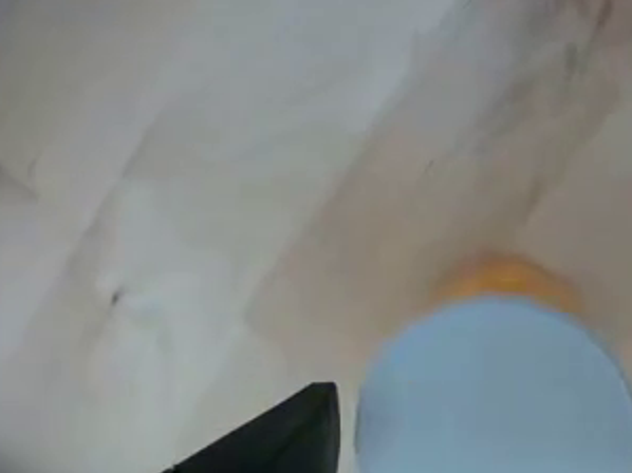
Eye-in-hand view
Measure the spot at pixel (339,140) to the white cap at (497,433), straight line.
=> About 8.9 centimeters
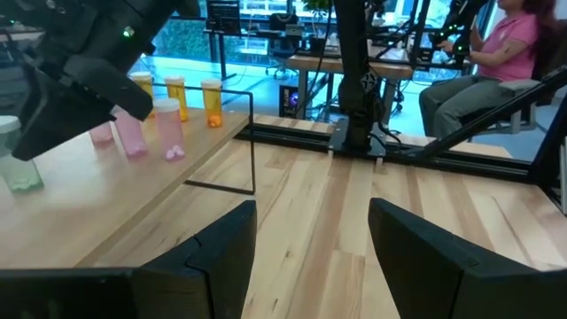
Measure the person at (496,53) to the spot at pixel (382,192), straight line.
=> About 164.7 centimeters
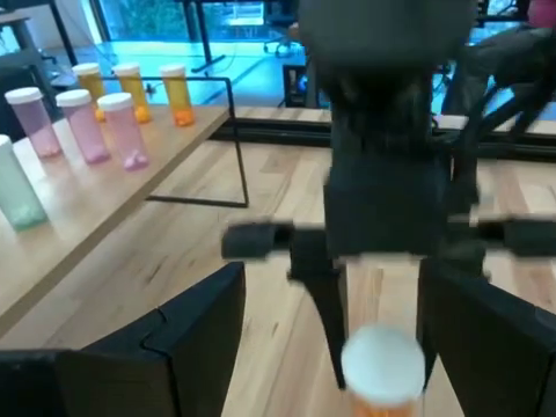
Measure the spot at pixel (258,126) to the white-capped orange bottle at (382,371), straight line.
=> About 60.8 centimeters
